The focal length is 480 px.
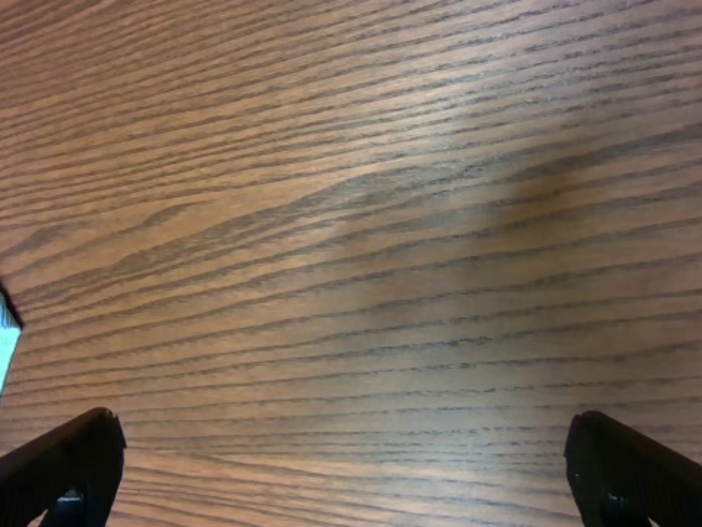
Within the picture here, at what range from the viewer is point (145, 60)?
18.6 centimetres

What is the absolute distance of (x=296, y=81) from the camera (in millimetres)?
171

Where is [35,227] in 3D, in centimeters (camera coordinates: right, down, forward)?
(-15.2, -1.7, 22.5)

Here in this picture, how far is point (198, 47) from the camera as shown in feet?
0.586

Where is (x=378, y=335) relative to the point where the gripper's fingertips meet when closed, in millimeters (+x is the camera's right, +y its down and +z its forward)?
(12, -6, 91)

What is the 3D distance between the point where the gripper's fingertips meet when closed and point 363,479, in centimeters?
12.5

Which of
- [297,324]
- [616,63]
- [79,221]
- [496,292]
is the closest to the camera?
[616,63]

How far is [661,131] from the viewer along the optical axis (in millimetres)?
143

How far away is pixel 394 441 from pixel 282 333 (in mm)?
64

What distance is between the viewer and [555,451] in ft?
0.580

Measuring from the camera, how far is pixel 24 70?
0.672ft

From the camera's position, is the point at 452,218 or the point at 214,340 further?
the point at 214,340

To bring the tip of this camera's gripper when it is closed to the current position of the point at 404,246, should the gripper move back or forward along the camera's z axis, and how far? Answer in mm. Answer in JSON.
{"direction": "forward", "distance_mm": 80}

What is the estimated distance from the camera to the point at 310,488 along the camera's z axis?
0.704 feet

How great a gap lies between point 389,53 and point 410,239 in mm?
64

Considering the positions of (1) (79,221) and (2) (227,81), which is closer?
(2) (227,81)

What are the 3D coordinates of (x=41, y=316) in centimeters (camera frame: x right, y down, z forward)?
(-15.8, 2.7, 23.8)

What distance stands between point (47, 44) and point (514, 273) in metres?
0.212

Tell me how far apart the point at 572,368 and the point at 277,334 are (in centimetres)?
11.4

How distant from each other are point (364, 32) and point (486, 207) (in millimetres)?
72

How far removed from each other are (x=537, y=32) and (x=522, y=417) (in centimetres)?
13.2

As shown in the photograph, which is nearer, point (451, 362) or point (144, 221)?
point (451, 362)

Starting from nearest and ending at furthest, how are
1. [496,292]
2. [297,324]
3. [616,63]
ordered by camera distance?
[616,63], [496,292], [297,324]

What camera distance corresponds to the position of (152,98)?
18.9cm

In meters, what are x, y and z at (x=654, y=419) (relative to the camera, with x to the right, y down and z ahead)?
(0.104, 0.054, 0.164)

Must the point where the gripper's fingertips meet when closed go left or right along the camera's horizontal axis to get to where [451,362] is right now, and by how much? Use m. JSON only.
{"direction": "right", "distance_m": 0.039}

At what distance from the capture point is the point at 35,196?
0.220 metres
